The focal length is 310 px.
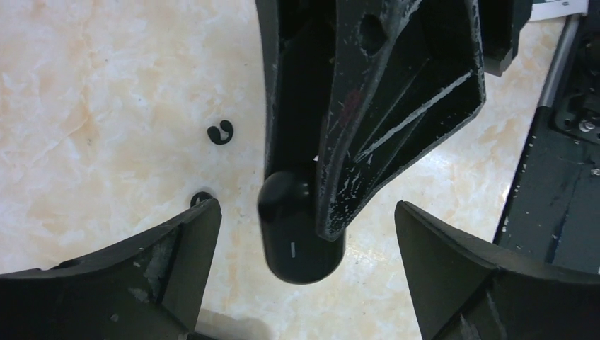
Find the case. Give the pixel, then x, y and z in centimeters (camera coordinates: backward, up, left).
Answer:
[301, 244], at (-12.7, -3.1, 0.2)

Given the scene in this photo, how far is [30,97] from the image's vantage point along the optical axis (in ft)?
1.017

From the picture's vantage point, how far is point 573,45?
351 mm

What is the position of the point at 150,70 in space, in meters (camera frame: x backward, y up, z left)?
(-0.321, 0.105, 0.163)

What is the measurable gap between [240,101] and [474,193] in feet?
0.901

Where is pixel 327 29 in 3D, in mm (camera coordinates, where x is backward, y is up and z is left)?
(-108, 50, -8)

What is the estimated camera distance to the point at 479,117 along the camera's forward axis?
0.344m

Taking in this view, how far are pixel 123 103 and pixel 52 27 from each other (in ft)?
0.360

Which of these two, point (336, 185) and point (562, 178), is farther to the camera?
point (562, 178)

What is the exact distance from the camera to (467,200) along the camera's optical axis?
33.6 cm

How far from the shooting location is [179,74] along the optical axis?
32.3 cm

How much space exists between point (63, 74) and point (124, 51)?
65 mm

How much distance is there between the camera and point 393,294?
322 millimetres

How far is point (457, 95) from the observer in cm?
11.0

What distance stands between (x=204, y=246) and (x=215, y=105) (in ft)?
0.719

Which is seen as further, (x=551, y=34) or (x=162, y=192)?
(x=551, y=34)

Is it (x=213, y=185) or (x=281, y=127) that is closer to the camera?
(x=281, y=127)

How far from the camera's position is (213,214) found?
149 millimetres
